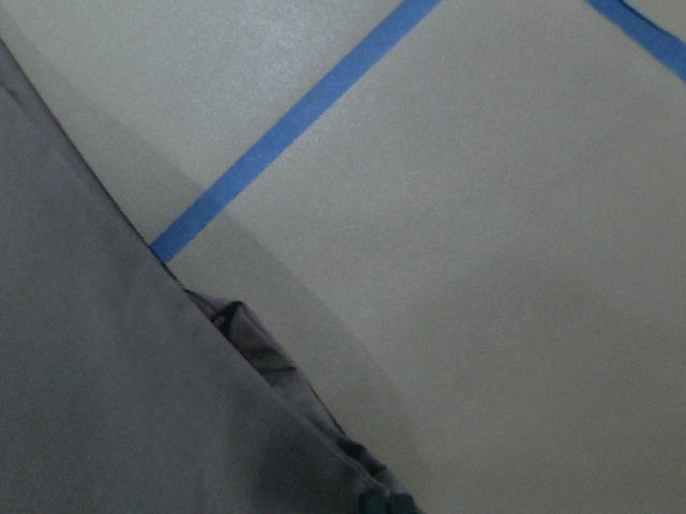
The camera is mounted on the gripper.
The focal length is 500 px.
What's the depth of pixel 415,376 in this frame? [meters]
Roughly 0.167 m from the viewpoint.
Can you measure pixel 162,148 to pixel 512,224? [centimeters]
The distance is about 13.4 cm.
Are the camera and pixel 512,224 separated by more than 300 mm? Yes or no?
No.
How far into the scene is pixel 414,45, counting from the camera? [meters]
The depth is 0.182 m.
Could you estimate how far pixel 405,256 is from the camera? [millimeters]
Around 173 mm.
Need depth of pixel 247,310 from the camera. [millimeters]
Roughly 177 mm.
